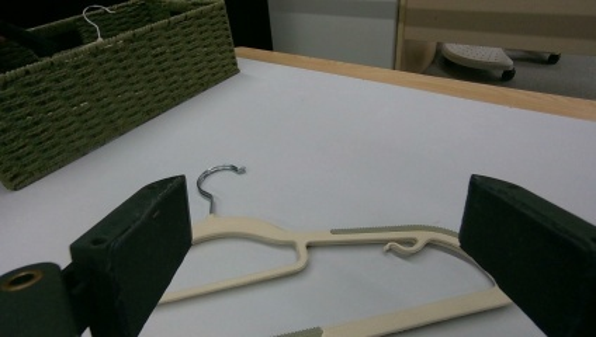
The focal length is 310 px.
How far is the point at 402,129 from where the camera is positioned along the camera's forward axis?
1.176 feet

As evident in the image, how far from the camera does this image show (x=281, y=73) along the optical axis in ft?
1.754

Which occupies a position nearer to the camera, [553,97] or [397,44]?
[553,97]

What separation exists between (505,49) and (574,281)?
2267 mm

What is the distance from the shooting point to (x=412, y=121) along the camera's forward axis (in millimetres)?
369

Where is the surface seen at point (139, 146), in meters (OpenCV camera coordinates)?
(-0.208, -0.028, 0.402)

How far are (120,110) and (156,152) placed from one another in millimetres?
94

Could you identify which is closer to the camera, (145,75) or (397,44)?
(145,75)

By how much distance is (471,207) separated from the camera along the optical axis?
8.9 cm

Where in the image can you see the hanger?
(281,233)

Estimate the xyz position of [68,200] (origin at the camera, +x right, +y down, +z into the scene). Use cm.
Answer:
(-25.2, 3.5, 33.3)

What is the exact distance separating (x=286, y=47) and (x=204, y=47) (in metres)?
1.393

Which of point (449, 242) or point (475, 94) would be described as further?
point (475, 94)

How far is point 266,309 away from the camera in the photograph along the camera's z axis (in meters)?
0.213

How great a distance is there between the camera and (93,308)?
0.062 m

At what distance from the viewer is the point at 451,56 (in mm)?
1728

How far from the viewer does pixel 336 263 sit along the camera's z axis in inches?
9.20

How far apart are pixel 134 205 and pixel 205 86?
0.477 metres
